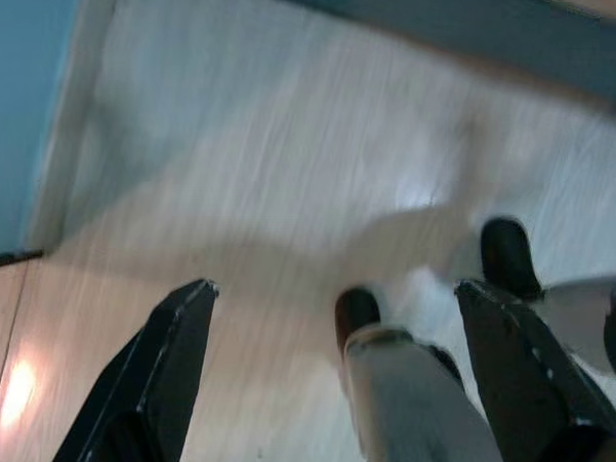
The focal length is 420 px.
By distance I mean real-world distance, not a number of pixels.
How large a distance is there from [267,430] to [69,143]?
51.6 cm

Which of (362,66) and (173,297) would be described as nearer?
(173,297)

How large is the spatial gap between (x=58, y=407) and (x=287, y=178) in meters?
0.52

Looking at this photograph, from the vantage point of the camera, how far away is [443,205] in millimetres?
629

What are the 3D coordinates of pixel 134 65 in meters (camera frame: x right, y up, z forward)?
(-0.256, 0.246, 0.611)

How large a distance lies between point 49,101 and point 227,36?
0.26 m

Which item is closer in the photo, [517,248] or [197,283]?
[197,283]

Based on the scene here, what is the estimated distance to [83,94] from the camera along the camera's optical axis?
567mm

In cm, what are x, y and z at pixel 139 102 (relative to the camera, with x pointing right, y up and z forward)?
(-25.3, 19.3, 62.1)

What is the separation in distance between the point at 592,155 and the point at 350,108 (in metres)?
0.36

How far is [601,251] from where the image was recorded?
2.080 feet

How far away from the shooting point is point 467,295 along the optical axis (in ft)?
0.35

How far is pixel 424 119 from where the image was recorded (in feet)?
2.01

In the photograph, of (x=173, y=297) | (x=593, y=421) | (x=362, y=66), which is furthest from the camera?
(x=362, y=66)

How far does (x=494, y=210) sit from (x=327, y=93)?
307 mm

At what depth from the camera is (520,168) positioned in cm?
61.5

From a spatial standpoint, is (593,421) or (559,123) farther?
(559,123)

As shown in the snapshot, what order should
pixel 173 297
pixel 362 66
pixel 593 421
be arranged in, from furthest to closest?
1. pixel 362 66
2. pixel 173 297
3. pixel 593 421

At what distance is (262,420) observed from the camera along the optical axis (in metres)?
0.65

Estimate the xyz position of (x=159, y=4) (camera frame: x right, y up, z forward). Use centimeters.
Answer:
(-21.8, 33.2, 60.3)

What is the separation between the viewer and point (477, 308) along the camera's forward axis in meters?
0.10

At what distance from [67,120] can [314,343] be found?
1.553ft

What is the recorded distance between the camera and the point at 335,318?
64.2cm
